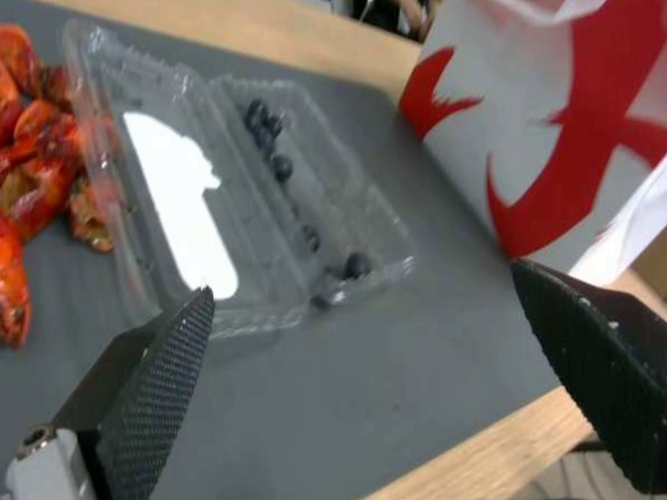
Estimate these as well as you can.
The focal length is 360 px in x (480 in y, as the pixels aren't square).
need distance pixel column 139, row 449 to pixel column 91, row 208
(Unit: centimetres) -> 15.5 centimetres
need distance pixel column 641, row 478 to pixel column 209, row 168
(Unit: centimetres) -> 26.0 centimetres
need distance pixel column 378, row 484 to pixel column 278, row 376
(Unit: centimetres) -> 6.7 centimetres
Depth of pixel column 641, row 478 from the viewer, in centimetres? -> 7.3 centimetres
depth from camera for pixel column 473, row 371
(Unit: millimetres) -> 269 millimetres
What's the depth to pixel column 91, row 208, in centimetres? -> 19.4 centimetres
